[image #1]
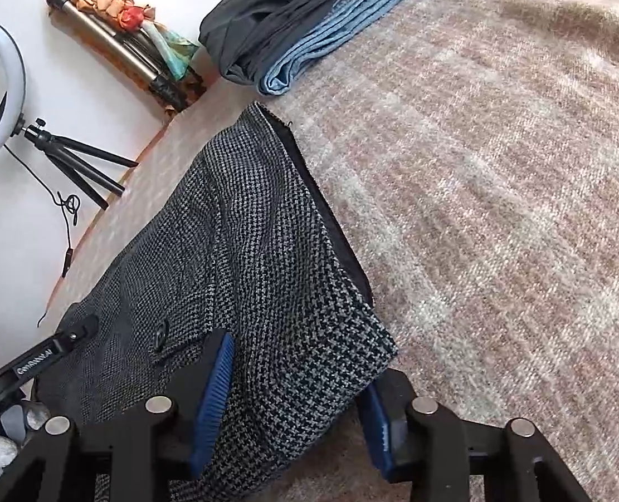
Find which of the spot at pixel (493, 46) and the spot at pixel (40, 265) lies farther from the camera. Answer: the spot at pixel (40, 265)
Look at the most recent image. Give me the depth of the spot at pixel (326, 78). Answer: 0.243 meters
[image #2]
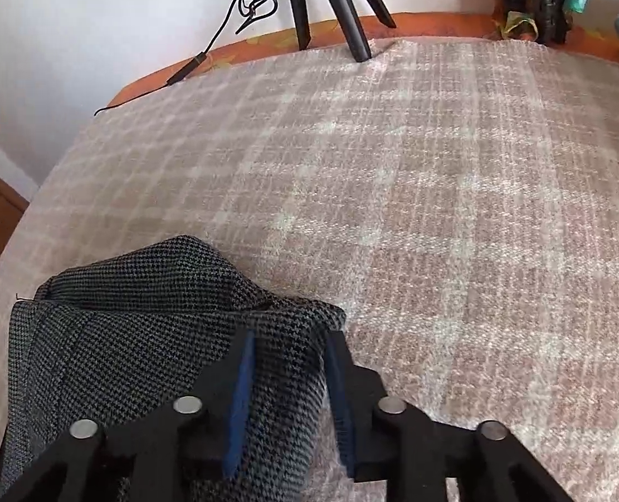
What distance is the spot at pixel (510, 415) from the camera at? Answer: 0.122 meters
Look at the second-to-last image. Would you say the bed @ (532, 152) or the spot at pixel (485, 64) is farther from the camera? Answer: the spot at pixel (485, 64)
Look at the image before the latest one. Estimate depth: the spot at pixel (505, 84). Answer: 0.136 meters
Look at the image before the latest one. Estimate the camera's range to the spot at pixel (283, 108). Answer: 0.261 meters
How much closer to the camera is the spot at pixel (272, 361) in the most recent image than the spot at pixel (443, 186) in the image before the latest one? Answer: 0.022 meters
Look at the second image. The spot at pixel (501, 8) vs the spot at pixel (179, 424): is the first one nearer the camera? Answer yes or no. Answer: no
